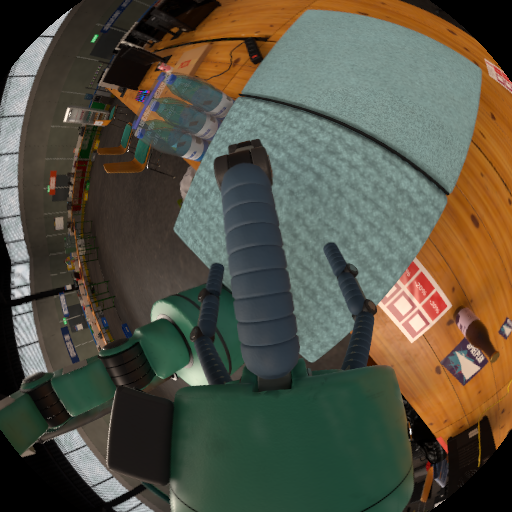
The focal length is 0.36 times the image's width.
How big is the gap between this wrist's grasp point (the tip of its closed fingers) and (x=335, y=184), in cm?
29.1

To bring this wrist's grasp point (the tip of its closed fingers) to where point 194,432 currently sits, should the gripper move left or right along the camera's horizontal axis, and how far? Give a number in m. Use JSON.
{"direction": "left", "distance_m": 0.027}

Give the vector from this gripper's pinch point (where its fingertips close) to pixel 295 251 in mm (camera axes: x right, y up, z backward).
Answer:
(84, -14, -265)

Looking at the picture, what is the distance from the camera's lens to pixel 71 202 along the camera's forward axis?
17.795 ft

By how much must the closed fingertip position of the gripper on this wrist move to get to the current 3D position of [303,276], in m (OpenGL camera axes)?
(0.104, -0.075, -0.262)

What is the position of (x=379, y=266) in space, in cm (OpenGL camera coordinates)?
(26.8, -2.3, -34.3)

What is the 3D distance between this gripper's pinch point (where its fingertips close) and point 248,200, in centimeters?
12.8

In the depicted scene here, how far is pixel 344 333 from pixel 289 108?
0.604m

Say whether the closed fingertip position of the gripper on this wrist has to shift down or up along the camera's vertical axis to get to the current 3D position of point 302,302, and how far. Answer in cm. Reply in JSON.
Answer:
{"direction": "down", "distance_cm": 14.1}

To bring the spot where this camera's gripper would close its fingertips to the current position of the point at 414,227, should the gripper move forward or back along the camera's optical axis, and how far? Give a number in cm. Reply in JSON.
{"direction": "forward", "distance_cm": 11.7}

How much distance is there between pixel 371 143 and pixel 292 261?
1.134 ft

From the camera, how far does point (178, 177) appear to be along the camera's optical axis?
2002 millimetres

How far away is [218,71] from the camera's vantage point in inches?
25.51

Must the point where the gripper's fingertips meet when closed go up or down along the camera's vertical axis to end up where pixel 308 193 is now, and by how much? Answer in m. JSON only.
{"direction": "up", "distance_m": 0.120}

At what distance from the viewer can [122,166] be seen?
5.265 feet

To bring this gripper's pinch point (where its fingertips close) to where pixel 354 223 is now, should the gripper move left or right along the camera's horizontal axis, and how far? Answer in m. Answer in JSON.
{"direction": "right", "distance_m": 0.203}

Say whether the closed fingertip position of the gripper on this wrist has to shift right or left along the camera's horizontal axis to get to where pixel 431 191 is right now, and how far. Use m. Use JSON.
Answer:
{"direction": "right", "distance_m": 0.367}

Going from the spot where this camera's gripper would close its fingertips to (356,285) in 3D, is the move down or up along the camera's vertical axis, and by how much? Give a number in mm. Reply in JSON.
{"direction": "down", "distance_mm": 50}

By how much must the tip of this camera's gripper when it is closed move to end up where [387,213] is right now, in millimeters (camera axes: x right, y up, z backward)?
(269, 65, -146)

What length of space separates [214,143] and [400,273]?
0.641 meters
